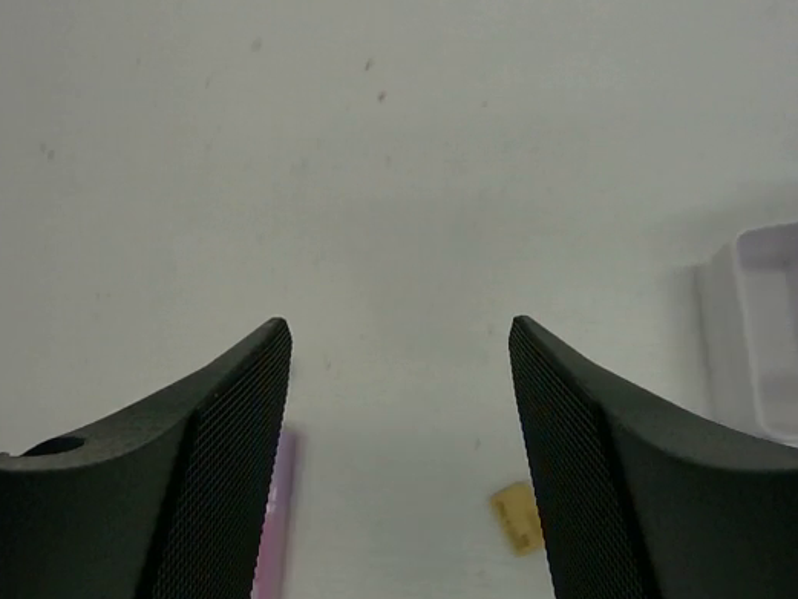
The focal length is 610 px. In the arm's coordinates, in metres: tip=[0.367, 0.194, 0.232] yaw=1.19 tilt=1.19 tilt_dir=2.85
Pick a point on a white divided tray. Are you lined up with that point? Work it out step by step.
White divided tray: at (789, 293)
Going straight down, the gripper lands at: (483, 387)
Offset right in the image ~ 0.167 m
Offset up in the image ~ 0.044 m
Image right, in the arm's axes = (cos(yaw), sin(yaw)) = (cos(1.19), sin(1.19)) = (0.372, 0.928)
Image up, in the arm's axes = (-sin(yaw), cos(yaw)) = (-0.928, 0.372)
Move = offset right * image right + offset up * image up = 0.167 * (0.372, 0.928) + 0.044 * (-0.928, 0.372) = (0.021, 0.171) m
Target = tip + move = (0.367, 0.194) + (0.021, 0.171) = (0.388, 0.365) m
Length of the move = sqrt(0.021**2 + 0.171**2) = 0.172 m
Lined up (within 0.02 m)? 0.172 >= 0.02, so no
